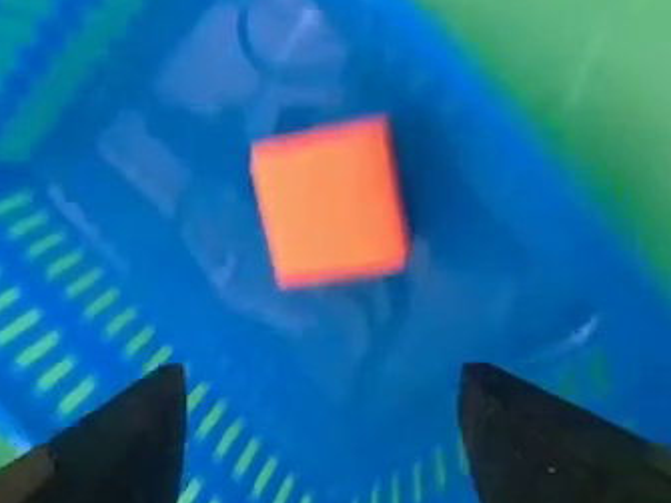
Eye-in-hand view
Query: 70 mm of clearance, enough for the red cube located at [329, 199]?
A. No
B. Yes
Result: B. Yes
Query: For the log: distance between the red cube located at [329, 199] and the blue basket located at [17, 215]?
A. 152 mm
B. 87 mm
Result: B. 87 mm
Query: Can you tell me which is farther away, the blue basket located at [17, 215] or the red cube located at [329, 199]?
A. the red cube
B. the blue basket
Result: B. the blue basket
